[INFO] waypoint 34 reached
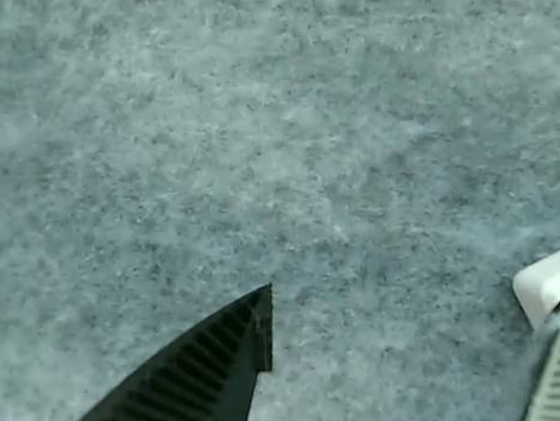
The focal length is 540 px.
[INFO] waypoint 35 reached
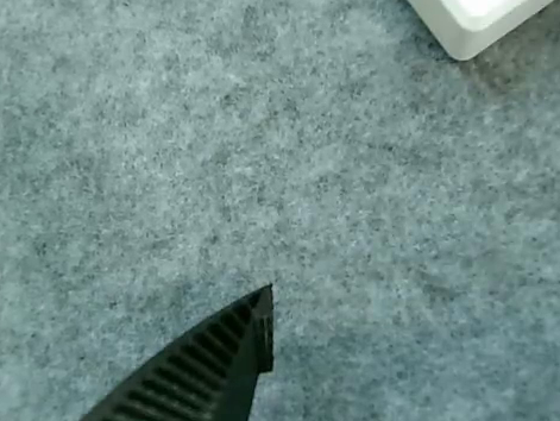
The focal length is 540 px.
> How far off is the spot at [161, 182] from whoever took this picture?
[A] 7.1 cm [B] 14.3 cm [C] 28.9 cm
[B] 14.3 cm
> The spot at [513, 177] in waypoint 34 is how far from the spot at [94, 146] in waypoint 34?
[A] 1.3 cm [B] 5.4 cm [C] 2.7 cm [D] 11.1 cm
[D] 11.1 cm
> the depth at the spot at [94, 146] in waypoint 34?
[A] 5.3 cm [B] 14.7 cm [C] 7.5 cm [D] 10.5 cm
[B] 14.7 cm
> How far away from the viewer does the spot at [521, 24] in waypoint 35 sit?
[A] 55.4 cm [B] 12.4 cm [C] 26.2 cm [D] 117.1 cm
[B] 12.4 cm
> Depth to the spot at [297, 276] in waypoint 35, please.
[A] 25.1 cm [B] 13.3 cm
[B] 13.3 cm
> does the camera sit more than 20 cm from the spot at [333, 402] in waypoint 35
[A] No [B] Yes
[A] No
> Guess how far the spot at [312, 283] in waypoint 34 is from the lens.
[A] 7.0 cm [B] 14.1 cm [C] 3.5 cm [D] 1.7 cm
[B] 14.1 cm
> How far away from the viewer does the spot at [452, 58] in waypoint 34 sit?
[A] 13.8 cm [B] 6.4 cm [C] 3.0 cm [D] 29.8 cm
[A] 13.8 cm
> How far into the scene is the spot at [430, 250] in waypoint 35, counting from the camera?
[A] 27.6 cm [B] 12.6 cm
[B] 12.6 cm
